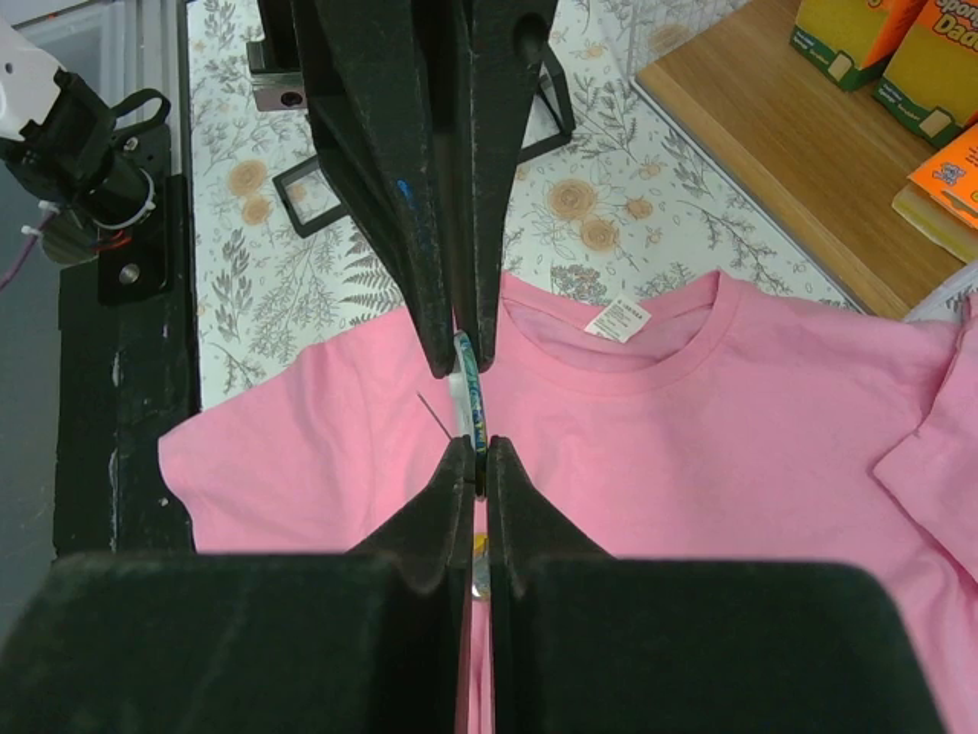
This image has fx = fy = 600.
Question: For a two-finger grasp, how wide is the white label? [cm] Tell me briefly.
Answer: Something like 3.6 centimeters.

